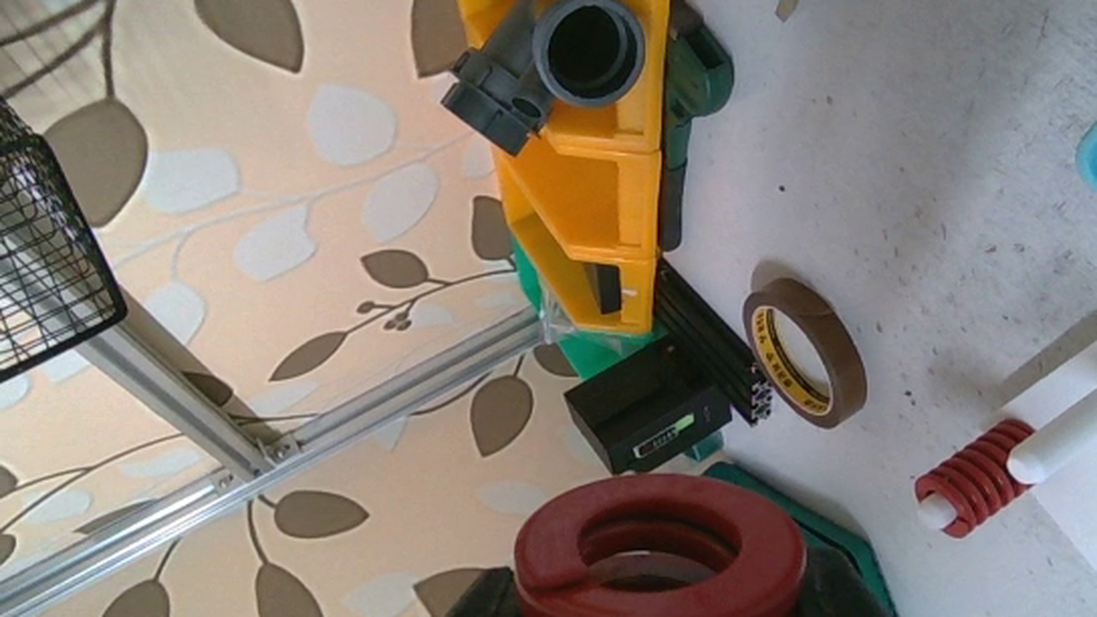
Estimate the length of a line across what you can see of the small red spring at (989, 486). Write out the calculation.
Real span ≈ 2.8 cm
Endpoints: (964, 449), (1004, 507)
Apparent span = √((1004 − 964)² + (507 − 449)²) = 70 px
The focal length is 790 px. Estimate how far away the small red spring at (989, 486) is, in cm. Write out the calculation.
Distance = focal length × real span / apparent span = 790 × 2.8 / 70 = 31.6 cm
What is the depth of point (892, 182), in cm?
36.0
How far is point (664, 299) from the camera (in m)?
0.66
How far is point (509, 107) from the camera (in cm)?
45.4
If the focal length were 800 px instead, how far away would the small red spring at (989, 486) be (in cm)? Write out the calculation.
Distance = focal length × real span / apparent span = 800 × 2.8 / 70 = 32.0 cm
